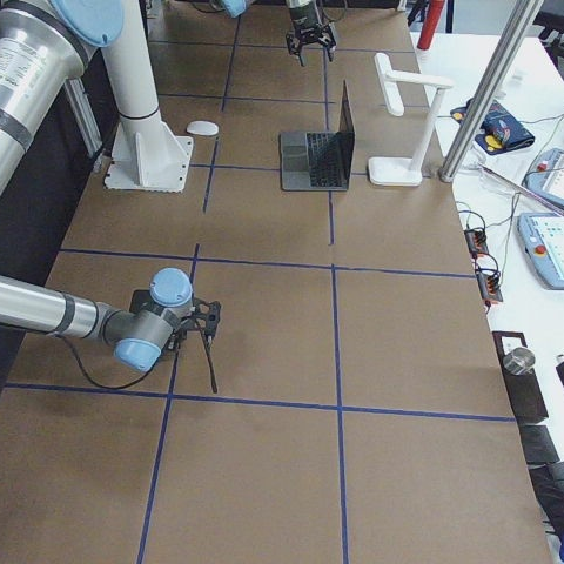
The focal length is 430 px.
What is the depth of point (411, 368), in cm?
106.4
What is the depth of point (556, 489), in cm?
98.9
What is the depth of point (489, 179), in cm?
159.6
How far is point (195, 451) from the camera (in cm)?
95.3
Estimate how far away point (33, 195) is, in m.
1.281
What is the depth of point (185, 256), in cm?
126.1
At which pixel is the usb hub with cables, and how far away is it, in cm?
(476, 236), 139.0 cm
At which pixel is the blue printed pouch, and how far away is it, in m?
(499, 129), 1.719 m
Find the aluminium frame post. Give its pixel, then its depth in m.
(481, 113), 1.223 m
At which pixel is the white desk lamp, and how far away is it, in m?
(408, 170), 1.440 m
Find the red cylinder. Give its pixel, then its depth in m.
(431, 19), 2.010 m
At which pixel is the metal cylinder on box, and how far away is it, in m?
(519, 361), 1.080 m
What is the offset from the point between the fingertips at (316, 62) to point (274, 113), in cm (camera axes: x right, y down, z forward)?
-10.9, 2.2, 34.9
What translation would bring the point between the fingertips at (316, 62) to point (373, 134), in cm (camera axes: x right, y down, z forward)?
24.8, 12.4, 28.0
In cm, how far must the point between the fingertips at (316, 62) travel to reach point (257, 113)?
39.5
